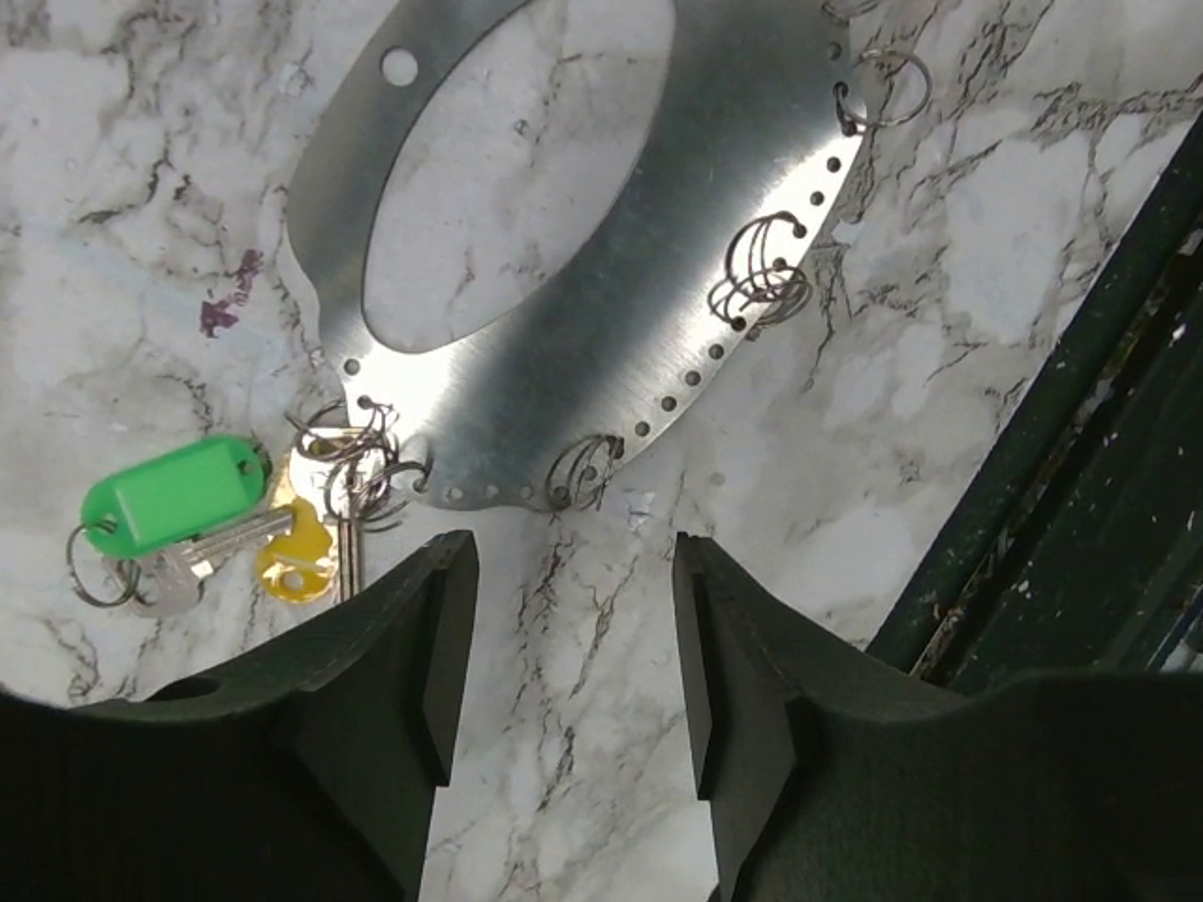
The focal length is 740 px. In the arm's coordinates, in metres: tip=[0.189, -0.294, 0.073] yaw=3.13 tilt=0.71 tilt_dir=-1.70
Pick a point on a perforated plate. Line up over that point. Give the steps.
Perforated plate: at (611, 348)
Where the gripper would land: (563, 493)
Gap right in the picture ≈ 0.013 m
Gap up in the picture ≈ 0.039 m
Picture right, in the arm's axes = (cos(yaw), sin(yaw)) = (cos(3.13), sin(3.13)) = (-1.000, 0.012)
Picture up, in the arm's axes = (-sin(yaw), cos(yaw)) = (-0.012, -1.000)
Move = gap right × picture right + gap up × picture up = 0.013 × (-1.000, 0.012) + 0.039 × (-0.012, -1.000) = (-0.013, -0.039) m
Goal = tip + move = (0.189, -0.294) + (-0.013, -0.039) = (0.176, -0.333) m
Length of the move = √((-0.013)² + (-0.039)²) = 0.041 m
Already lined up (within 0.02 m)? 0.041 ≥ 0.02, so no
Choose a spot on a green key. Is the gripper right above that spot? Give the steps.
Green key: at (207, 483)
Where the gripper would land: (563, 493)
Gap right in the picture ≈ -0.093 m
Gap up in the picture ≈ 0.005 m
Picture right, in the arm's axes = (cos(yaw), sin(yaw)) = (cos(3.13), sin(3.13)) = (-1.000, 0.012)
Picture up, in the arm's axes = (-sin(yaw), cos(yaw)) = (-0.012, -1.000)
Move = gap right × picture right + gap up × picture up = -0.093 × (-1.000, 0.012) + 0.005 × (-0.012, -1.000) = (0.093, -0.006) m
Goal = tip + move = (0.189, -0.294) + (0.093, -0.006) = (0.282, -0.300) m
Length of the move = √(0.093² + (-0.006)²) = 0.093 m
Lined up (within 0.02 m)? 0.093 ≥ 0.02, so no
